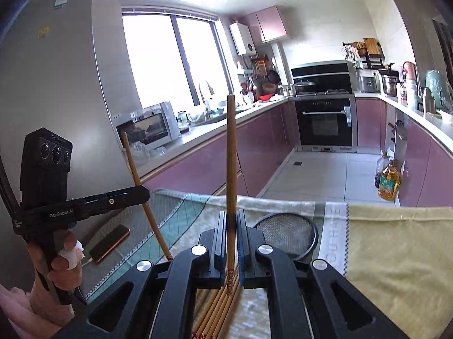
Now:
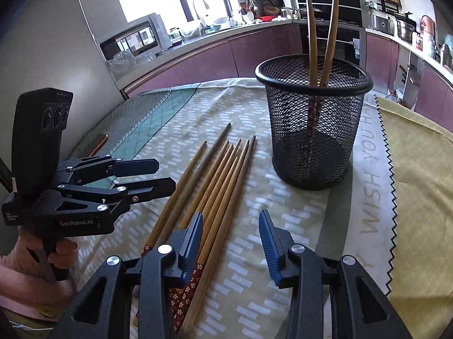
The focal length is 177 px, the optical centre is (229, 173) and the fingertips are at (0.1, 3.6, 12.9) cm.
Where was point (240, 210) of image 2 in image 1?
[238, 311]
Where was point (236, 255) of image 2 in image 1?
[235, 332]
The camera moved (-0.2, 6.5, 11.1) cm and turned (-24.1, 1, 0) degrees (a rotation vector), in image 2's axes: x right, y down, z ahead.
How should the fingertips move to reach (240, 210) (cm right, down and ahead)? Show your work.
Same point in image 1: (238, 311)
Lens distortion: too large to triangulate
Estimated depth ≈ 15.2 cm
Right of the camera = (x − centre x) × depth ÷ focal length = (240 − 229) × 15.2 ÷ 177 = 0.9 cm
Down from the camera = (y − centre y) × depth ÷ focal length = (210 − 173) × 15.2 ÷ 177 = 3.2 cm
From the fingertips = (right, down, depth) − fingertips = (0.9, 3.2, 15.2) − (0.1, 3.6, 12.9) = (0.8, -0.4, 2.3) cm
Between the fingers? no
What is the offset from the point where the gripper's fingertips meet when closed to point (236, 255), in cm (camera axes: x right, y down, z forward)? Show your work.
Same point in image 1: (235, 332)
Lens distortion: too large to triangulate
Estimated depth ≈ 12.7 cm
Right of the camera ≈ 0.5 cm
Down from the camera ≈ 6.4 cm
From the fingertips = (right, down, depth) − fingertips = (0.5, 6.4, 12.7) − (0.1, 3.6, 12.9) = (0.4, 2.8, -0.2) cm
Between the fingers? no
